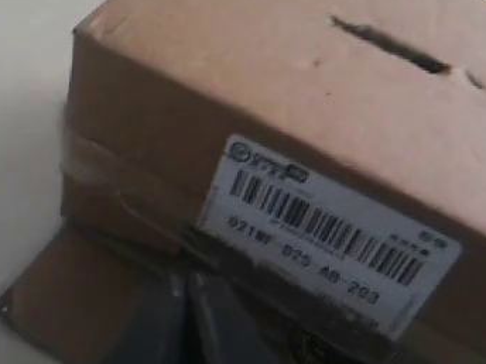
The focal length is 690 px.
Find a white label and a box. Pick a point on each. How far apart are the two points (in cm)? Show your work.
White label: pixel (352, 250), depth ≈ 21.9 cm
Box: pixel (406, 147), depth ≈ 21.5 cm
Difference across the image ≈ 3.6 cm
Depth difference = 21.9 − 21.5 = 0.4 cm
Total distance = √(difference across the image² + depth difference²) = √(3.6² + 0.4²) = 3.6 cm
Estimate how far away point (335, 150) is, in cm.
20.8
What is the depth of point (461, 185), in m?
0.209
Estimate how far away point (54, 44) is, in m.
0.376
